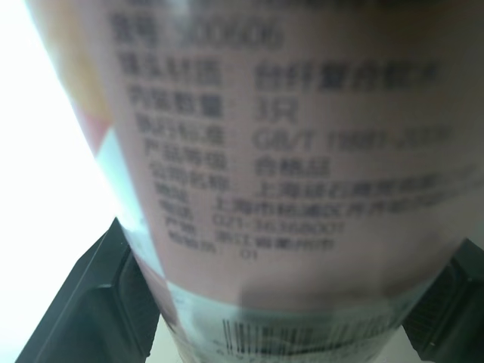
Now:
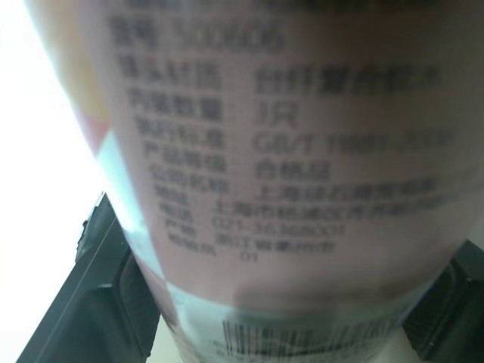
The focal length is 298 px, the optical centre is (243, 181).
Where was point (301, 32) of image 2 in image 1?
moved
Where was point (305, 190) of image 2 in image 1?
moved
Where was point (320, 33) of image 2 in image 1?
moved
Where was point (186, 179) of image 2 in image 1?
moved
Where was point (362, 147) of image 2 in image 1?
moved
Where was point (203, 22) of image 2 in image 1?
moved
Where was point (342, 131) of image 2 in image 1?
moved
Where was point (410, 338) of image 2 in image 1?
on the gripper
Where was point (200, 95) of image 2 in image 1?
moved
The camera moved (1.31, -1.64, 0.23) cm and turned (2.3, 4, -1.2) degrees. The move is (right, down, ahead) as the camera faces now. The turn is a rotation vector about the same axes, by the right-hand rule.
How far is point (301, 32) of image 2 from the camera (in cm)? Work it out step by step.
Match in image 1: it moved, so can't triangulate
Depth by eye ≈ 3.2 cm
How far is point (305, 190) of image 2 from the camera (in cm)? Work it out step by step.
Match in image 1: it moved, so can't triangulate
Depth by eye ≈ 4.1 cm
